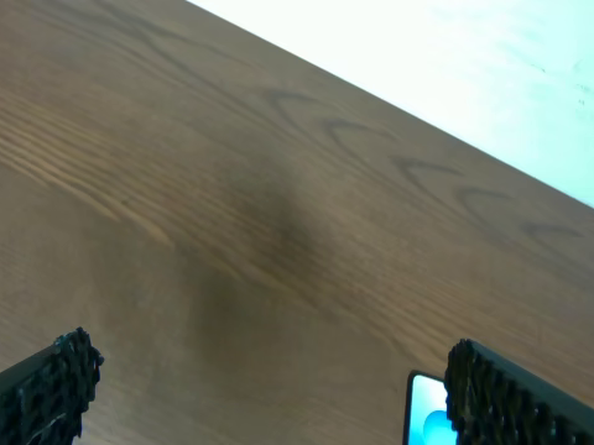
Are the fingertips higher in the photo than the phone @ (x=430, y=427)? yes
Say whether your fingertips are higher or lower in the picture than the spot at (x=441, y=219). lower
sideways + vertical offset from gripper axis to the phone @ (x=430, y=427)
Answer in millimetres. right: 152 mm, then down: 271 mm
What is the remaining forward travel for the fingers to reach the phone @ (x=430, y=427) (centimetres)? ~19 cm
